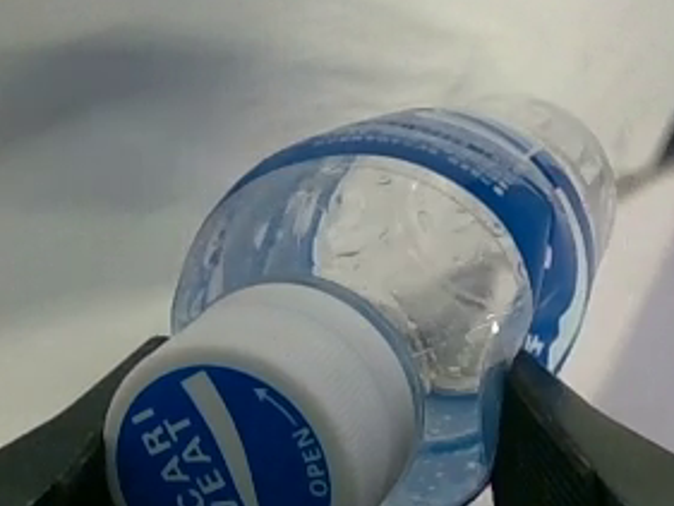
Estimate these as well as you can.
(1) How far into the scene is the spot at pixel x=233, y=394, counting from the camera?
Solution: Around 9.4 cm.
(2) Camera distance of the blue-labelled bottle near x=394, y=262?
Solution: Maybe 13.2 cm.
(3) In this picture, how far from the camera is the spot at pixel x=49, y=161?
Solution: About 19.8 cm from the camera.
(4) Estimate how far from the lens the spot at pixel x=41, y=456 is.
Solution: 9.7 cm, roughly.
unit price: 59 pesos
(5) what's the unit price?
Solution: 59 pesos
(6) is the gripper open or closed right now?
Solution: partly open, around a bottle
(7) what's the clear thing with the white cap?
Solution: it's a clear plastic drink bottle with a blue label.
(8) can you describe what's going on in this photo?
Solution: a clear plastic bottle with a blue label and a white cap is seen up close, with its cap end towards the camera. dark gripper fingers sit on either side of it. the background is a plain, pale surface with some soft shadows.
